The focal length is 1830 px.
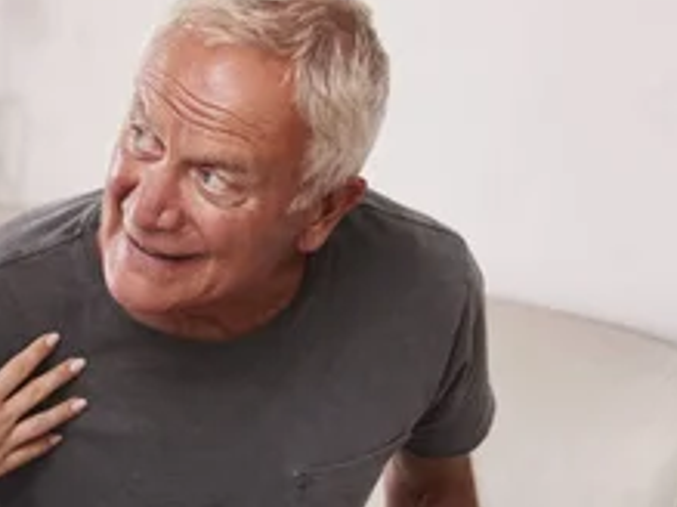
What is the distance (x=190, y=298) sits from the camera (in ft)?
4.59

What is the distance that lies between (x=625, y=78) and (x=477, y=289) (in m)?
0.65

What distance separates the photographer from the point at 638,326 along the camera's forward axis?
7.33 ft

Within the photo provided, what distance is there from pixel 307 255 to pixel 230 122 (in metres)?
0.23

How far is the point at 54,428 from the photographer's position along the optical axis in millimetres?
1421

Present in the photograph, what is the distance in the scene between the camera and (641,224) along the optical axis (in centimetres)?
221

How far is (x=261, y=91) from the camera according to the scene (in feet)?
4.55

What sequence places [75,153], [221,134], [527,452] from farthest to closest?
[75,153], [527,452], [221,134]

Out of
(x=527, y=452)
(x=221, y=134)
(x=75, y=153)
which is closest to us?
(x=221, y=134)

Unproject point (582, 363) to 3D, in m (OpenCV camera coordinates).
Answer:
(0.28, 0.13, 2.13)

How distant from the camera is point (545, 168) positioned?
2.32m

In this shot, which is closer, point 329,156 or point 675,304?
point 329,156

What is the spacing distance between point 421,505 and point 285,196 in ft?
1.39

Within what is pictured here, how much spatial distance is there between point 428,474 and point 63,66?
1.58 m

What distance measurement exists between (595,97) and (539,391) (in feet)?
1.21

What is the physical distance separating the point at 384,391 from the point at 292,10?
34 centimetres

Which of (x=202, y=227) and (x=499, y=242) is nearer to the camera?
(x=202, y=227)

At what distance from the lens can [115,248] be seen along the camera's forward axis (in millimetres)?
1409

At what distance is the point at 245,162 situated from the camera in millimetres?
1390

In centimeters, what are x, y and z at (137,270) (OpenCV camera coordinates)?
(-15, 1, 139)

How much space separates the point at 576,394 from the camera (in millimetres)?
2110

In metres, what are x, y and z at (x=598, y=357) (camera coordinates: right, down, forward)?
(0.29, 0.12, 2.12)

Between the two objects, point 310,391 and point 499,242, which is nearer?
point 310,391
